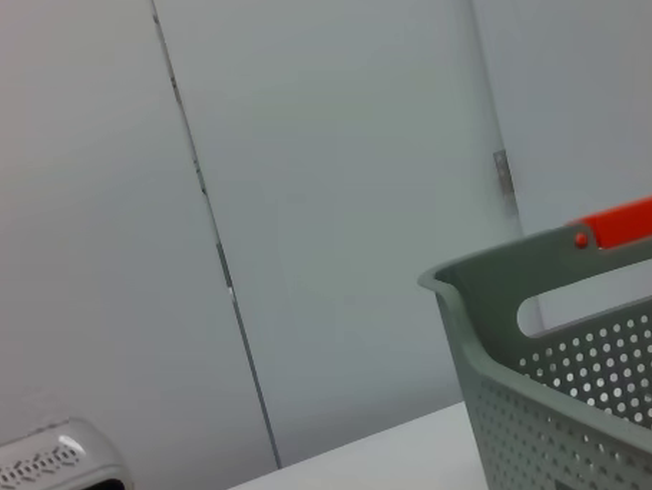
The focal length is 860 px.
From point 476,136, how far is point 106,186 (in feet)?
1.20

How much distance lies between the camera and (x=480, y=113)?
2.849ft

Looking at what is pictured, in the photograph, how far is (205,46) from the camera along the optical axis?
0.82 metres

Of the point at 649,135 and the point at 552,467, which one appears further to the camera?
the point at 649,135

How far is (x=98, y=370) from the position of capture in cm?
84.7

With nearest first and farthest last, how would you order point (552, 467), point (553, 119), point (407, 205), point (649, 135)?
point (552, 467) → point (649, 135) → point (553, 119) → point (407, 205)

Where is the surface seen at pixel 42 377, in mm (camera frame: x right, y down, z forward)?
(-268, 125, 839)

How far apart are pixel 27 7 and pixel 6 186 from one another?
0.16 metres

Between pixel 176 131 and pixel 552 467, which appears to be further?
pixel 176 131

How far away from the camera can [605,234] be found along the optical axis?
22.12 inches

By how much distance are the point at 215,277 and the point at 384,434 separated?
22.2 cm

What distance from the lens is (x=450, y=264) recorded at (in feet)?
1.73

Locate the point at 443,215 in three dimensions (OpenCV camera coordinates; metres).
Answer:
(0.120, -0.030, 0.878)

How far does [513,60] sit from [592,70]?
0.355 feet

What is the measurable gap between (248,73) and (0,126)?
0.757 feet

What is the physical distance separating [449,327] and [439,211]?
0.42 m

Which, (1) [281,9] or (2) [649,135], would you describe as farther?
(1) [281,9]

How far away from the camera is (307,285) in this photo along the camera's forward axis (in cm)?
86.9

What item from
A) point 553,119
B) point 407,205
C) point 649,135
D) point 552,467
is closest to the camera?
point 552,467

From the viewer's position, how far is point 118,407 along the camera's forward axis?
2.804ft

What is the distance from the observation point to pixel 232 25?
825 millimetres

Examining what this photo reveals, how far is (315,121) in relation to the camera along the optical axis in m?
0.85

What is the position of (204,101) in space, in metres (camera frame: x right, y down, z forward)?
(-0.116, -0.138, 0.830)
